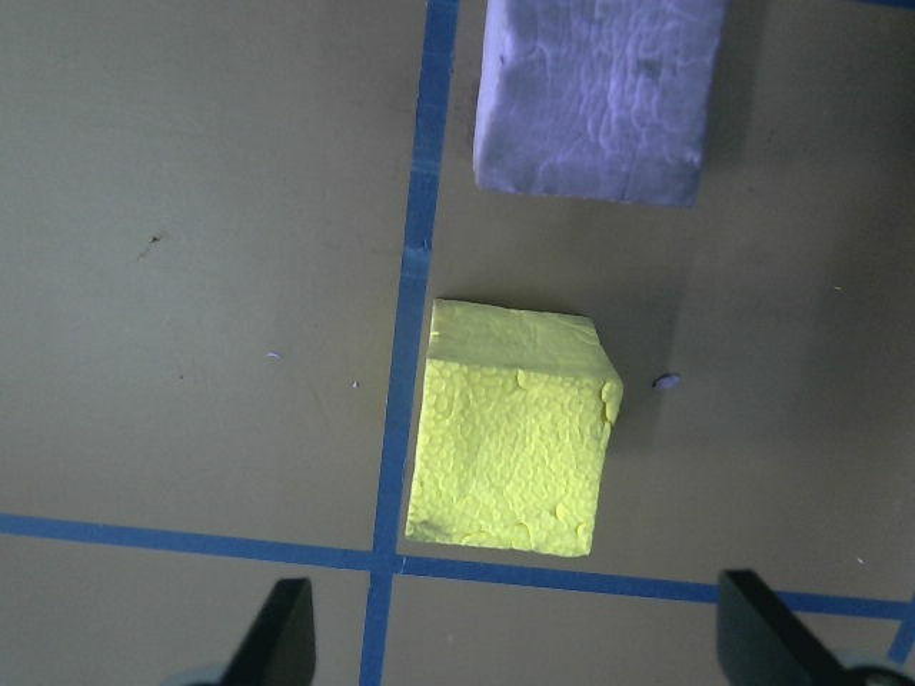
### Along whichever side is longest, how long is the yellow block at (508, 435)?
~8.3 centimeters

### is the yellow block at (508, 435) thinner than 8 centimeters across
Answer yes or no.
Yes

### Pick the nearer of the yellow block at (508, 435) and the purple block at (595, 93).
The purple block

